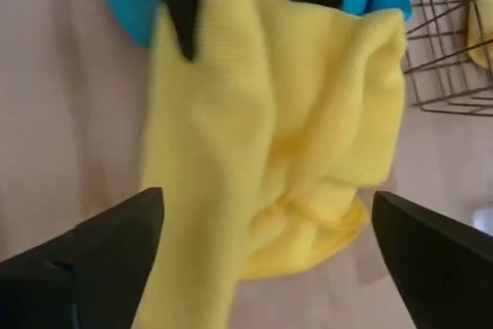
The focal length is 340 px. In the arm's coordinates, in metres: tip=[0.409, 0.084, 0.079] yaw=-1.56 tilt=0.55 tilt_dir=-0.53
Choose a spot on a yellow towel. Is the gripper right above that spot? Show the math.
Yellow towel: pixel (268, 133)
Where the gripper would land: (247, 197)
Offset right in the image ≈ 0.006 m
Offset up in the image ≈ 0.025 m
Image right, in the arm's axes = (cos(yaw), sin(yaw)) = (cos(-1.56), sin(-1.56)) = (0.011, -1.000)
Image up, in the arm's axes = (-sin(yaw), cos(yaw)) = (1.000, 0.011)
Move = offset right × image right + offset up × image up = 0.006 × (0.011, -1.000) + 0.025 × (1.000, 0.011) = (0.025, -0.006) m
Goal = tip + move = (0.409, 0.084) + (0.025, -0.006) = (0.434, 0.078) m
Length of the move = √(0.025² + (-0.006)²) = 0.026 m
Lined up (within 0.02 m)? 0.026 ≥ 0.02, so no
